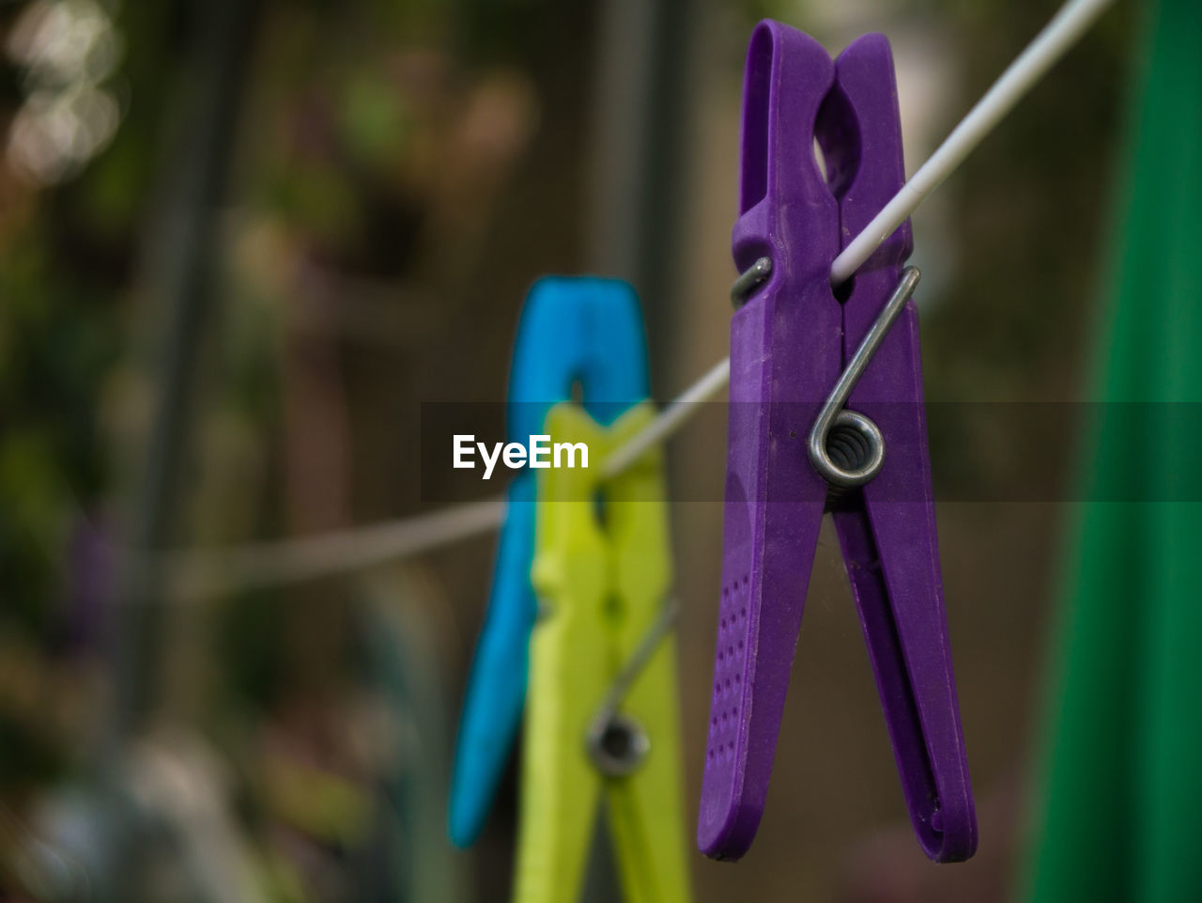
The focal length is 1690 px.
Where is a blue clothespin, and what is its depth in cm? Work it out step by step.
Pixel: (540, 382)
Endpoints: (458, 844), (593, 282)
Apparent size = sqrt((593 - 458)^2 + (844 - 282)^2) = 578 px
Actual size ≈ 7.5 cm
Depth = focal length * actual size / apparent size = 1690 * 7.5 / 578 = 21.9 cm
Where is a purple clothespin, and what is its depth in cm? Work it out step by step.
Pixel: (829, 443)
Endpoints: (811, 39), (932, 858)
Apparent size = sqrt((932 - 811)^2 + (858 - 39)^2) = 828 px
Actual size ≈ 7.2 cm
Depth = focal length * actual size / apparent size = 1690 * 7.2 / 828 = 14.7 cm
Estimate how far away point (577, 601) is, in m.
0.193
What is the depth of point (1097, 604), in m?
0.198
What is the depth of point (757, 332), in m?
0.148
